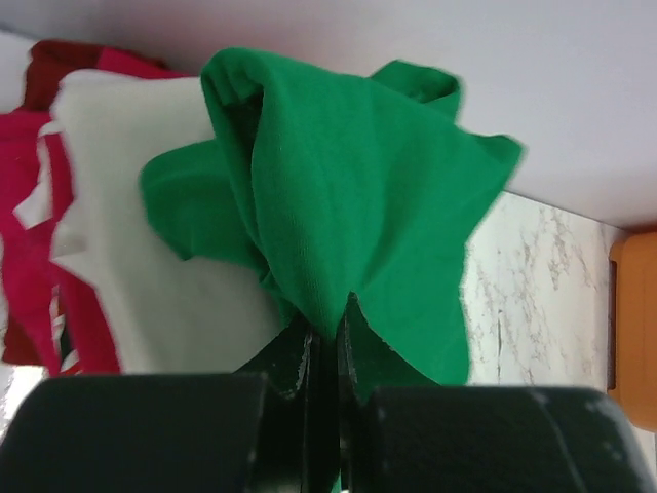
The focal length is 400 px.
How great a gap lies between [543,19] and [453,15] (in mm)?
56

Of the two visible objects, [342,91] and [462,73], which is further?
[462,73]

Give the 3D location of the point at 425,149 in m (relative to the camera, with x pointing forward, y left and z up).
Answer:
(0.169, -0.038, 0.042)

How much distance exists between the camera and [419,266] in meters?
0.185

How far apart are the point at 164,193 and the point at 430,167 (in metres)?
0.116

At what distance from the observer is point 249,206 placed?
136mm

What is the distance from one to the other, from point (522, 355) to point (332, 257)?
551 millimetres

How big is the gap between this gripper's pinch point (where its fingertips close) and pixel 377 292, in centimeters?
2.9

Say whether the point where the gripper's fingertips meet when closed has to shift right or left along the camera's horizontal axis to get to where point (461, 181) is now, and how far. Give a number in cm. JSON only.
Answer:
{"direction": "right", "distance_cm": 5.9}

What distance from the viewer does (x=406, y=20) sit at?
0.844ft

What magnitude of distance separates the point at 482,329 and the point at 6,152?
0.521 meters

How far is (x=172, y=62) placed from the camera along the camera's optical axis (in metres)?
0.321

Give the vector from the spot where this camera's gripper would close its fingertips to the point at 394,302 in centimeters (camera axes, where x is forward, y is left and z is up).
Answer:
(3.0, -2.9, -0.5)

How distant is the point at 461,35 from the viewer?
26.8 centimetres

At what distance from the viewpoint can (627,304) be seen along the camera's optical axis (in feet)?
2.317

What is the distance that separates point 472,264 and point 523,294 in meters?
0.121

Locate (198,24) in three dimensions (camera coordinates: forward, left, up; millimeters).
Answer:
(275, 94, 155)

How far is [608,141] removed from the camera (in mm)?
415

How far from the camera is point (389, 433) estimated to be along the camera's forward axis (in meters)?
0.031

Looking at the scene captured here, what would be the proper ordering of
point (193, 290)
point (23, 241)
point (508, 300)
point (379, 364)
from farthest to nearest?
point (508, 300), point (23, 241), point (193, 290), point (379, 364)

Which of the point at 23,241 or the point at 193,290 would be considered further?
the point at 23,241

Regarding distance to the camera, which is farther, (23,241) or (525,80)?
(525,80)

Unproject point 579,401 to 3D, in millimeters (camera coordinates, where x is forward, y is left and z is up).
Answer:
(33, -20, -13)

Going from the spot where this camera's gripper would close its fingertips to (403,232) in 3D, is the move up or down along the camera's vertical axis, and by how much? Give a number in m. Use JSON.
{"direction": "up", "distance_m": 0.025}

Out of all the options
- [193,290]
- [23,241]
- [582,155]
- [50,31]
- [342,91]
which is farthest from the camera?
[582,155]

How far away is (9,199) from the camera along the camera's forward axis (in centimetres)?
23.0

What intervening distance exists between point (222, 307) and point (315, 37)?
200 mm
